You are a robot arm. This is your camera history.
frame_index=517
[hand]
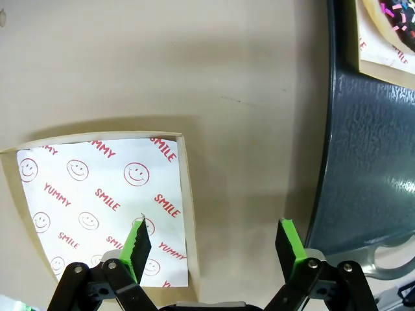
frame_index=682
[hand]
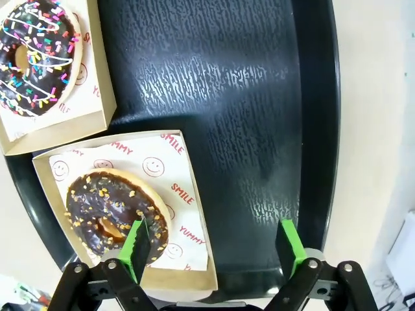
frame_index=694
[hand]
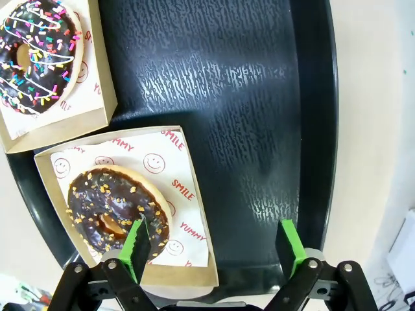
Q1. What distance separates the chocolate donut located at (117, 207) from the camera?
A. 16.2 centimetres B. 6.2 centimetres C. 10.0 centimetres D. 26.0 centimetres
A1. A. 16.2 centimetres

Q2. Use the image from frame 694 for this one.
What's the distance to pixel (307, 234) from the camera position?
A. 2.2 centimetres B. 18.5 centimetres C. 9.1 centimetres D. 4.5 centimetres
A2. B. 18.5 centimetres

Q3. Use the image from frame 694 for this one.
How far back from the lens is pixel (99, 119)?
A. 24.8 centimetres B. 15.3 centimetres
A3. B. 15.3 centimetres

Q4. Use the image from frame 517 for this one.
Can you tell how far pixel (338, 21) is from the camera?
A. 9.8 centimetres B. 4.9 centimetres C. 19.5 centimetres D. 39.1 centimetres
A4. A. 9.8 centimetres

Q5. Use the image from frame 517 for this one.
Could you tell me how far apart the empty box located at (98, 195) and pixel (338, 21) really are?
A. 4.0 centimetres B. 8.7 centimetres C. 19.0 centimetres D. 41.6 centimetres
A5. C. 19.0 centimetres

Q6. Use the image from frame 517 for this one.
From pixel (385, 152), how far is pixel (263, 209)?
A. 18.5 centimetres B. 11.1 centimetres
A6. B. 11.1 centimetres

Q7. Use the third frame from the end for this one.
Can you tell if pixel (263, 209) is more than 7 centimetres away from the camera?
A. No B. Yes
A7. B. Yes

